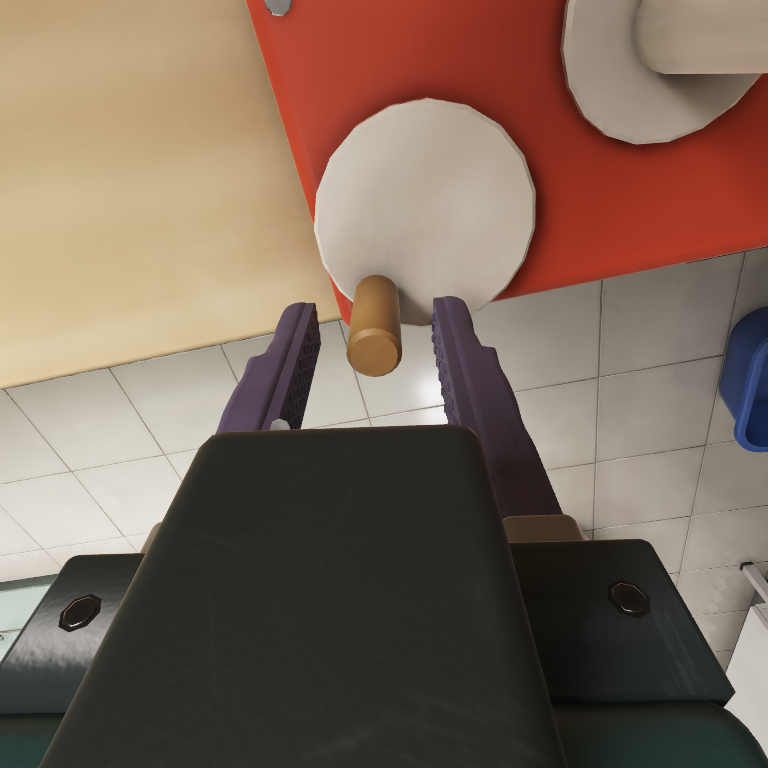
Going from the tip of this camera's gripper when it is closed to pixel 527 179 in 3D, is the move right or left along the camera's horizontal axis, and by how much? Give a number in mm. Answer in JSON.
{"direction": "right", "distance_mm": 54}

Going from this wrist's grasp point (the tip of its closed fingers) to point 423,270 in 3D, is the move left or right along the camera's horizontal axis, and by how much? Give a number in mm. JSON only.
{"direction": "right", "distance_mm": 19}

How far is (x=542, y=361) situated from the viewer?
116.4cm

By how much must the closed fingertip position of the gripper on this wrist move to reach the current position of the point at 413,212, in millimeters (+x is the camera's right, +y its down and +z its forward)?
(14, -41, 5)

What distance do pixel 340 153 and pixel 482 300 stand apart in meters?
0.08

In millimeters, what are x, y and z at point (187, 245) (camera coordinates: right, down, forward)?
(-94, -66, 223)

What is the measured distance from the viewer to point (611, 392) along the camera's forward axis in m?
1.22

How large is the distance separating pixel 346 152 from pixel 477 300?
0.07 metres

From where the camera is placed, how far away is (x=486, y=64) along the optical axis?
158 millimetres

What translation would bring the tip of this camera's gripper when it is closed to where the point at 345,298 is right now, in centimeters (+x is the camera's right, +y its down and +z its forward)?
(-1.4, -1.5, 3.9)

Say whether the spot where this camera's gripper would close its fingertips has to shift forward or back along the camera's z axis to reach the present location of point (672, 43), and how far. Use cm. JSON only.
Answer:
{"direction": "back", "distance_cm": 3.8}

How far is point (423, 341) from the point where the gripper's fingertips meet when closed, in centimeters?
97.5

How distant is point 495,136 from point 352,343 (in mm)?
87

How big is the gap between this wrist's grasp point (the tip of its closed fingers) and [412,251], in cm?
3.4

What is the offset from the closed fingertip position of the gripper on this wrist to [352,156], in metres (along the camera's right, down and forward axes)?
(-0.008, -0.056, -0.006)

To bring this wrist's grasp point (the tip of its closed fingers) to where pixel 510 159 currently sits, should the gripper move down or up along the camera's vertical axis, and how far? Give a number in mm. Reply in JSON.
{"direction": "up", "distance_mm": 56}

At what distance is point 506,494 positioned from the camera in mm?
83

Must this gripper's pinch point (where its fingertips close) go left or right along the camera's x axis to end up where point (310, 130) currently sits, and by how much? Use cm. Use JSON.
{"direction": "left", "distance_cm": 2.4}

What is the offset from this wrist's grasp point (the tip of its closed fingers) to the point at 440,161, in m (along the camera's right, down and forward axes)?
(0.023, -0.055, -0.005)

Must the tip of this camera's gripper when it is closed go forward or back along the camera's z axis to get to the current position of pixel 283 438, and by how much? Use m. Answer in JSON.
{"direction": "back", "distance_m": 0.117}
